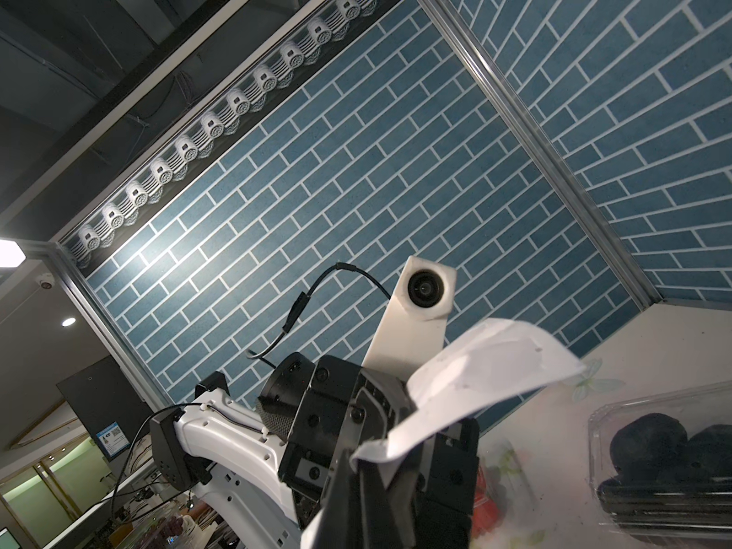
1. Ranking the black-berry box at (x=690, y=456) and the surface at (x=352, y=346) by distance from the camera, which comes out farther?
The surface at (x=352, y=346).
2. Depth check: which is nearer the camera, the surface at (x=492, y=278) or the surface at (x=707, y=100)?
The surface at (x=707, y=100).
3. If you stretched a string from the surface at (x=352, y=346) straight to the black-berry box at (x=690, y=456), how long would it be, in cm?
Around 54.0 centimeters.
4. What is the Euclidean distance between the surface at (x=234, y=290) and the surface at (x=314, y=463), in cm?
Around 61.1 centimeters.
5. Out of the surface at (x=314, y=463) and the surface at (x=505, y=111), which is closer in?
The surface at (x=314, y=463).
